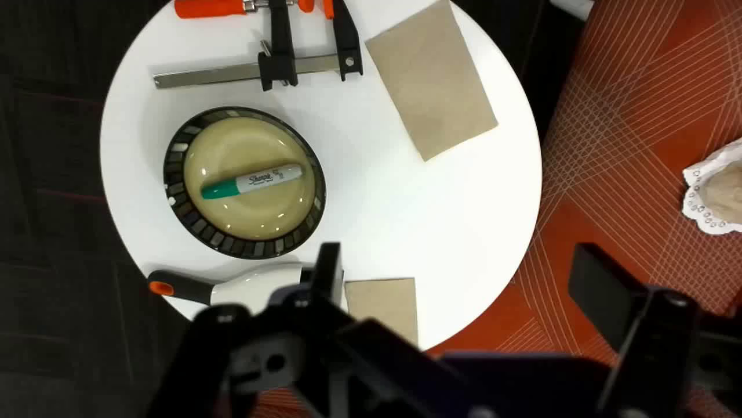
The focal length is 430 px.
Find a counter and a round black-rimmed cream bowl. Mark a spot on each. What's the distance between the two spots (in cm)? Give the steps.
Counter: at (406, 215), depth ≈ 61.0 cm
Round black-rimmed cream bowl: at (258, 215), depth ≈ 59.3 cm
Gap in the image plane ≈ 20.7 cm
Depth gap = 61.0 - 59.3 = 1.7 cm
Straight-line distance = √(gap in the image plane² + depth gap²) = √(20.7² + 1.7²) = 20.8 cm
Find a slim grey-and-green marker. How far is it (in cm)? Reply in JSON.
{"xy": [251, 182], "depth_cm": 55.4}
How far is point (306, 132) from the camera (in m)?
0.554
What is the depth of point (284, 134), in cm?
52.8
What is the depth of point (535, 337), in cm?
105.3
